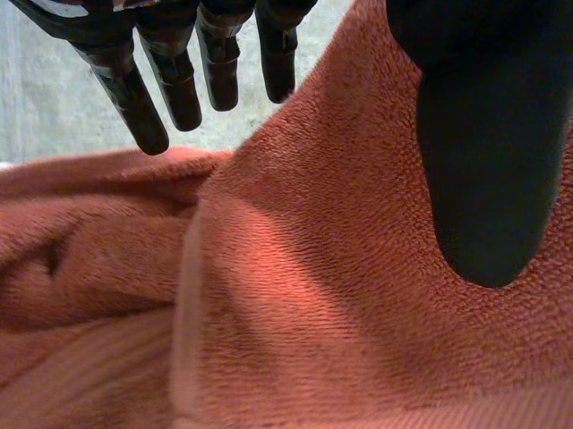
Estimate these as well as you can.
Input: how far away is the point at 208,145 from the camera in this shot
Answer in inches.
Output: About 28.2 inches.
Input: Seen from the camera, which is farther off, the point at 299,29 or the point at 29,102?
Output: The point at 299,29.
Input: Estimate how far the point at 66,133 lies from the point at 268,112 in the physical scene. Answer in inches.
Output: About 15.5 inches.
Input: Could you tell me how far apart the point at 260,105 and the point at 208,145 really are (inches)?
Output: About 5.8 inches.
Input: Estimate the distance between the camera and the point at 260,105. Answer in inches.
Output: About 30.0 inches.
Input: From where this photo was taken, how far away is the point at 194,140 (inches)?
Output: About 27.4 inches.
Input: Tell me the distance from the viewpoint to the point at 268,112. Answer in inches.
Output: About 30.7 inches.
